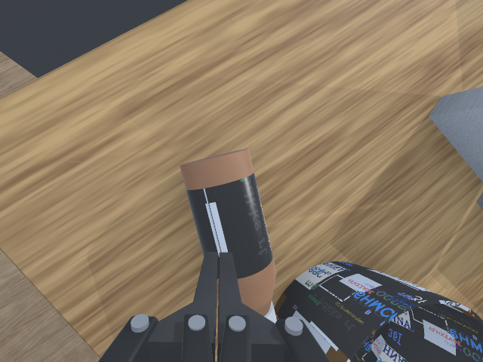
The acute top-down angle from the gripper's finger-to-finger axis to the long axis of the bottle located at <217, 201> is 75°.
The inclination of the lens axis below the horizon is 70°.
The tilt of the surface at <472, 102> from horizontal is 90°.
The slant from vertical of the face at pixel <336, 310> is 4°.
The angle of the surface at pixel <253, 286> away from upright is 88°.
